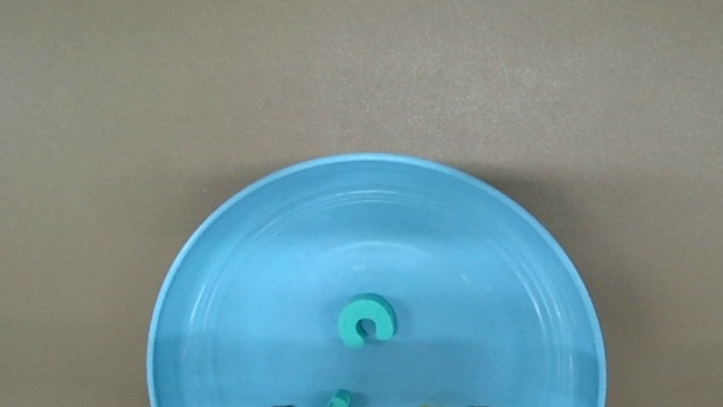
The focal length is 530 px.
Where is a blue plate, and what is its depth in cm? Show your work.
Location: (498, 328)
Opposite edges: (148, 353), (602, 353)
Size in the image = 602 − 148 = 454 px
True size ≈ 19.4 cm
Depth = focal length × true size / size in the image = 530 × 19.4 / 454 = 22.6 cm
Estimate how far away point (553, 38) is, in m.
0.23
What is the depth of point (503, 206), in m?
0.21
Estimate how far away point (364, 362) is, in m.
0.25
